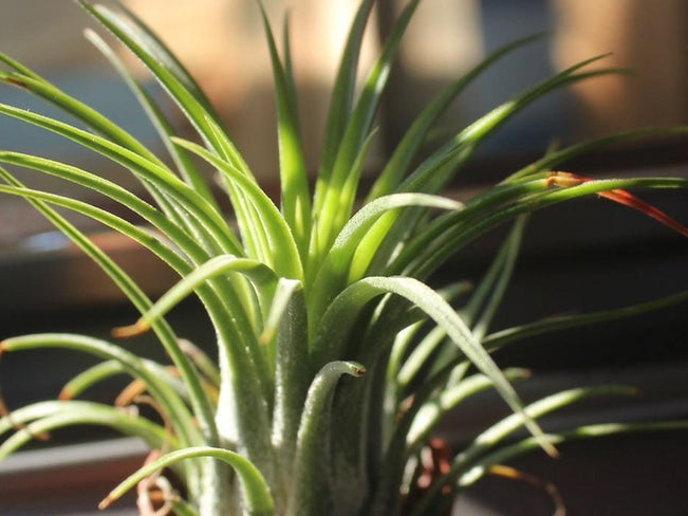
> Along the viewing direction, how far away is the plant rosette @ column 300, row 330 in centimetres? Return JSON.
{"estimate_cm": 29.0}
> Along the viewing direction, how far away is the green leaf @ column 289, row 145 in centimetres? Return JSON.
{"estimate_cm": 29.8}
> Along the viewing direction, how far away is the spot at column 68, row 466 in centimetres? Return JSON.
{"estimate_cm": 41.9}
